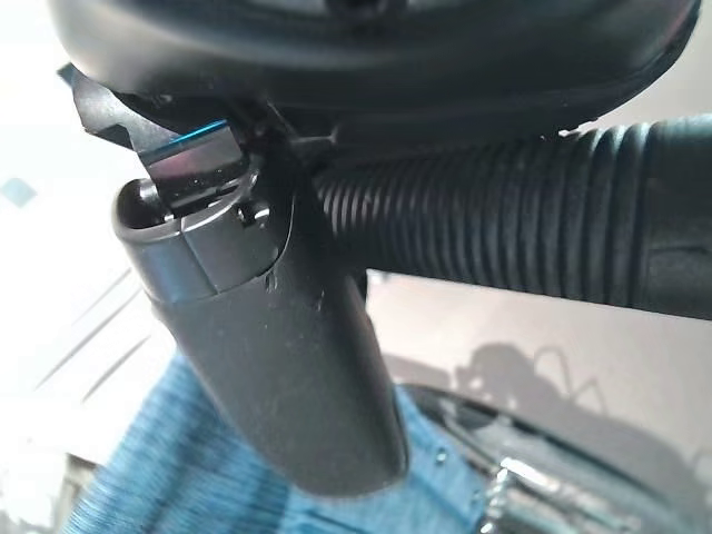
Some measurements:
**Question:** Kindly provide the distance between the surface at <326, 377> and the surface at <334, 208>. Use centimeters. Answer in a sentence.
**Answer:** It comes to 3.9 centimeters.

**Question:** is the surface at <334, 208> behind the surface at <269, 98> depth-wise
**Answer:** Yes.

**Question:** From where this photo was taken, how far away is the surface at <300, 258> (centimeters)? Answer in a sentence.
**Answer:** That's 6.3 centimeters.

**Question:** Quick check: how far is the surface at <300, 258> from the surface at <269, 364> (centimeters)? Tell me briefly.
**Answer:** Around 2.3 centimeters, point to point.

